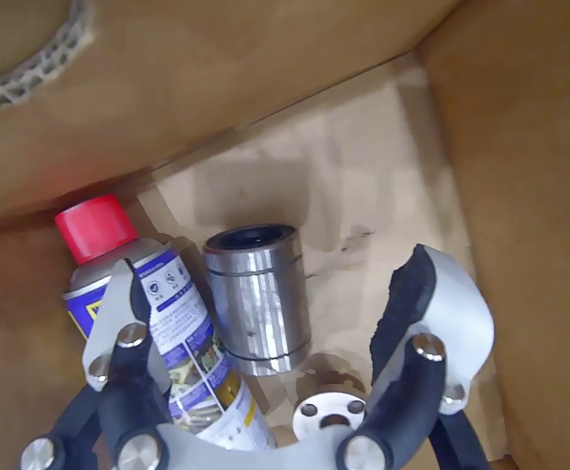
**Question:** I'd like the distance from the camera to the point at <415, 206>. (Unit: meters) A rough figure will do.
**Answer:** 0.17 m.

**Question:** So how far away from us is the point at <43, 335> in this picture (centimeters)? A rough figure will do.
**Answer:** I'd estimate 13 cm.

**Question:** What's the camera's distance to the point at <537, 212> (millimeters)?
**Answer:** The depth is 113 mm.

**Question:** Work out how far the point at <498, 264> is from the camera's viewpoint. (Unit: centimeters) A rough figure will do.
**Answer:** It's roughly 15 cm from the lens.

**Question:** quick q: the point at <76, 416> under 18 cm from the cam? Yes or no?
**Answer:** yes

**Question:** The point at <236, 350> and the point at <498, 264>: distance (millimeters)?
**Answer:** Estimated: 142 mm.

